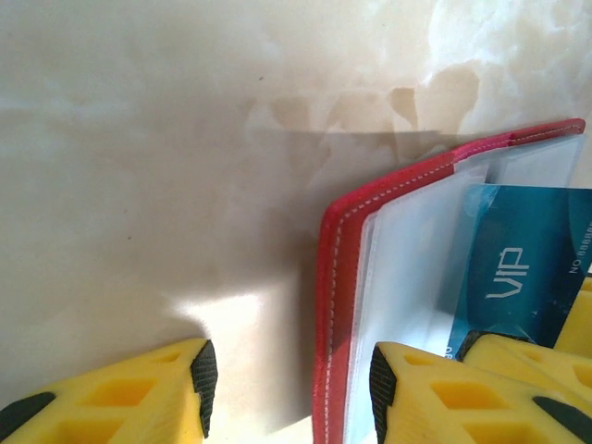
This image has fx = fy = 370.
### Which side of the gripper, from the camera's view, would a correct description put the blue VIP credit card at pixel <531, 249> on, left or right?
right

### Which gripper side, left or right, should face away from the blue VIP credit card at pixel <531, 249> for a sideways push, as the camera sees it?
left

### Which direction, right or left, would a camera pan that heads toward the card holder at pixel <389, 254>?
right

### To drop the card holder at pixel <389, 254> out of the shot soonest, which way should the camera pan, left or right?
left

